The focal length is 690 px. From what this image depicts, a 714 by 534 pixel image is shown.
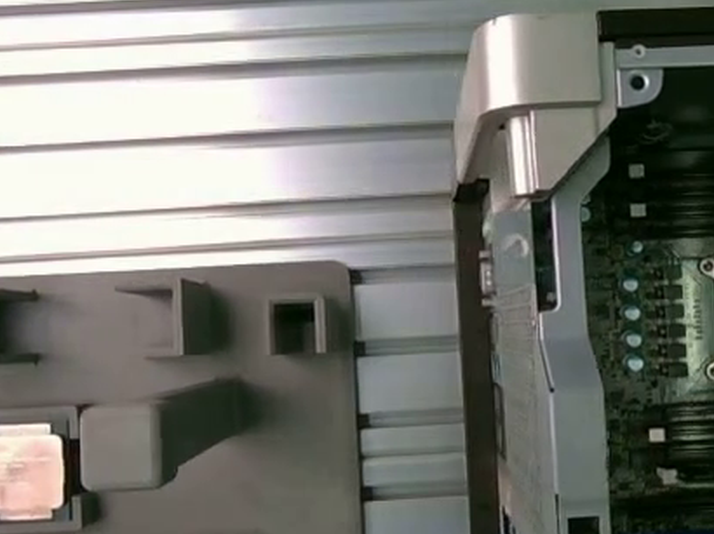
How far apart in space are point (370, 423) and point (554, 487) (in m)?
0.18

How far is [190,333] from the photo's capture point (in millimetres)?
355

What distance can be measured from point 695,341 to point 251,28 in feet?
0.98

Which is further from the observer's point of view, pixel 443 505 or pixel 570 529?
pixel 443 505

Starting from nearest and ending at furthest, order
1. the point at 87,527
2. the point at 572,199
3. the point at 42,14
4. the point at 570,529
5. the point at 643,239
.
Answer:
1. the point at 570,529
2. the point at 572,199
3. the point at 643,239
4. the point at 87,527
5. the point at 42,14

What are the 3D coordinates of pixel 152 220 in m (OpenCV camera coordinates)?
(-0.112, -0.026, 0.398)

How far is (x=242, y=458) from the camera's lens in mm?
375

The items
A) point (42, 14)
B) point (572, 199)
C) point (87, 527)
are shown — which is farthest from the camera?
point (42, 14)

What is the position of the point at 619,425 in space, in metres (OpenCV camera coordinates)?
(0.137, 0.083, 0.346)

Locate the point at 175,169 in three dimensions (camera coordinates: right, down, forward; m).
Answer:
(-0.100, -0.054, 0.398)

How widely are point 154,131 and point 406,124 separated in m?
0.14

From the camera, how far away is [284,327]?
360mm

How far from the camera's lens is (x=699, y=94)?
24.9 cm

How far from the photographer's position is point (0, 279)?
1.303 ft

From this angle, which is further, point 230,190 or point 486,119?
point 230,190

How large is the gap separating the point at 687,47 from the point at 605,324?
174 mm

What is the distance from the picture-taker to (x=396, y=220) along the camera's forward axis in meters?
0.39

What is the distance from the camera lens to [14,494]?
367mm

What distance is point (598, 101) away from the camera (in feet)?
0.70

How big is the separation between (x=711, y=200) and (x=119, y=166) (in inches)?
12.72

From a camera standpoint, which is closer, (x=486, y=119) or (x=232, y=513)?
(x=486, y=119)

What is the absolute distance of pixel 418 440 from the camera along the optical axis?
0.37 meters

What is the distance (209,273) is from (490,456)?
18.0 cm
